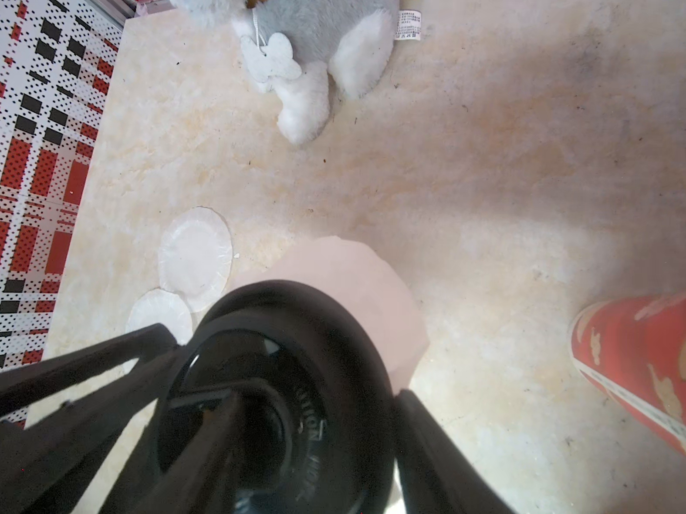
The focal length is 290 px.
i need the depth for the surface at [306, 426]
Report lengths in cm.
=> The camera is 8.4 centimetres from the surface at [306, 426].
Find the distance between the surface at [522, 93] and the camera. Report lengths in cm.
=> It's about 25.6 centimetres away.
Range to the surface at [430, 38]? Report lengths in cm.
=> I'd say 28.4 centimetres.
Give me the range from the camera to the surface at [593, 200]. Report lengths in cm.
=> Approximately 23.4 centimetres.
